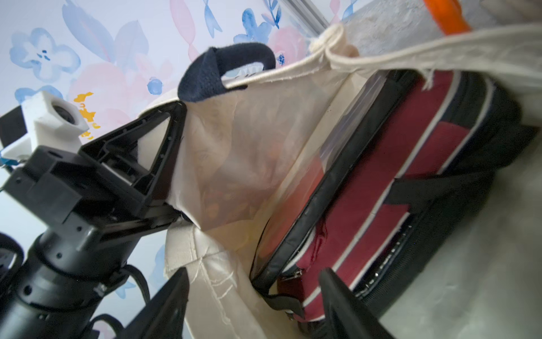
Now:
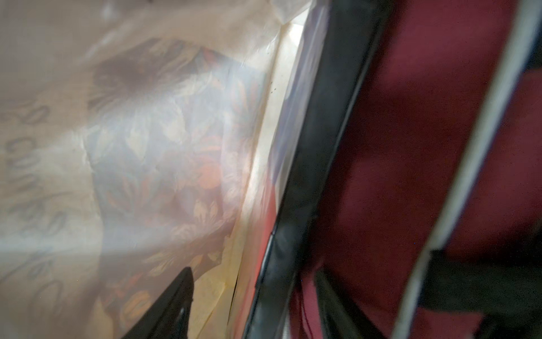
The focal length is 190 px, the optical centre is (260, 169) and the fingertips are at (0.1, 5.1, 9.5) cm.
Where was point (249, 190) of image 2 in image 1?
[290, 173]
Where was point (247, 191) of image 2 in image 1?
[288, 173]
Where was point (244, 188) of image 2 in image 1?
[288, 170]
